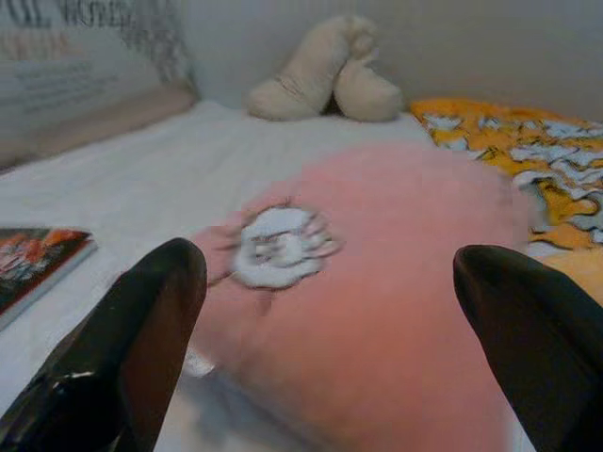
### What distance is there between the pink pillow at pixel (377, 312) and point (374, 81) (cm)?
I'd say 91.5 cm.

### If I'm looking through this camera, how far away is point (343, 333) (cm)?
Somewhere near 21.8 cm.

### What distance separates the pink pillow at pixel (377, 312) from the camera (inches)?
Around 8.9 in.

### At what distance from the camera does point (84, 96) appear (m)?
Around 0.850 m.

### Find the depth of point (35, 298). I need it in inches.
It's 14.5 in away.

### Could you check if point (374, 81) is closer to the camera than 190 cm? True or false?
true

